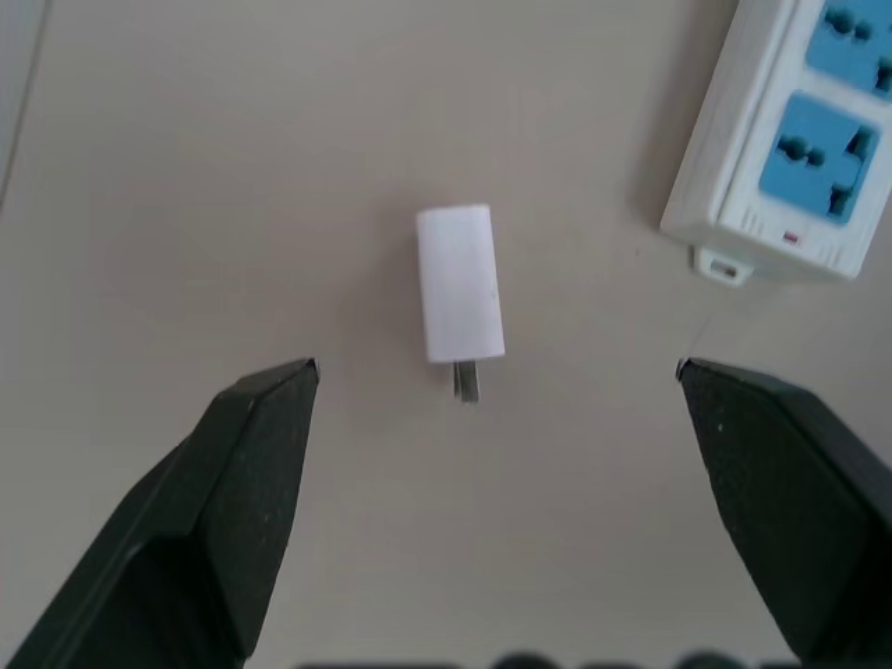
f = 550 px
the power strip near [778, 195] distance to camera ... 0.17m
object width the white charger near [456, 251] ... 0.02m
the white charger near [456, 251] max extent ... 0.06m
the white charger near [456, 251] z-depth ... 0.16m
